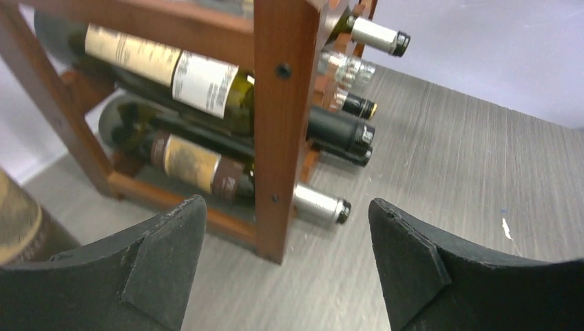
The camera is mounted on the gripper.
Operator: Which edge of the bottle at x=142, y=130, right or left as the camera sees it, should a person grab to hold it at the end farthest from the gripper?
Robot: left
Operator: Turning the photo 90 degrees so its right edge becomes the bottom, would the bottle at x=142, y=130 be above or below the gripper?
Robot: above
